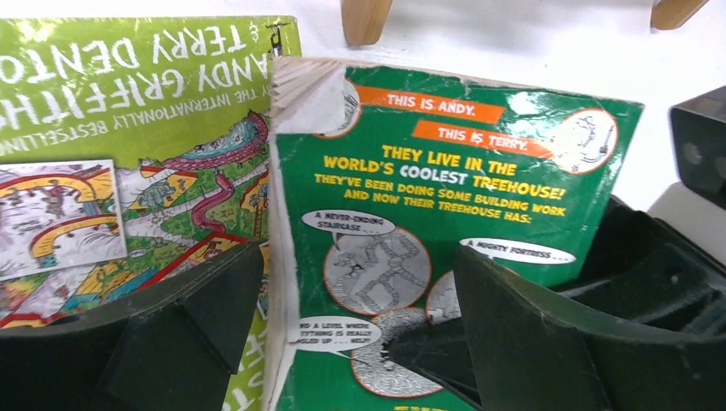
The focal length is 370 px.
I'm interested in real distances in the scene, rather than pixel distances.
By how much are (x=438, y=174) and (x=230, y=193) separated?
0.292 ft

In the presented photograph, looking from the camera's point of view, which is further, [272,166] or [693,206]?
[693,206]

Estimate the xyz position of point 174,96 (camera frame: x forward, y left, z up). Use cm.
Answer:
(14.1, 7.4, 4.3)

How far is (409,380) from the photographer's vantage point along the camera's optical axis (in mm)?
170

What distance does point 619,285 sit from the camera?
0.14 metres

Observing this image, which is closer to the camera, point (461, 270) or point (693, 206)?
point (461, 270)

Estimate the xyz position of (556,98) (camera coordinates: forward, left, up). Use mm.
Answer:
(122, -62, 37)

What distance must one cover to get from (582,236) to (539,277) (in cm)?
2.3

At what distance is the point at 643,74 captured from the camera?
381 millimetres

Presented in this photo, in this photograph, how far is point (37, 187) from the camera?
0.12 m

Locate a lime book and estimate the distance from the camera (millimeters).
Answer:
(128, 128), 135 millimeters

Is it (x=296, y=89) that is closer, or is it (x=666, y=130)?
(x=296, y=89)

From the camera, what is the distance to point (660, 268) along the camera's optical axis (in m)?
0.14

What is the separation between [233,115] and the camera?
0.15 meters

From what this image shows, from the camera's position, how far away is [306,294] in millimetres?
146

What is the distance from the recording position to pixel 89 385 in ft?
0.20

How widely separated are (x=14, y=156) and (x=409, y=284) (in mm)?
144

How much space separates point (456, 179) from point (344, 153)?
4.1 centimetres
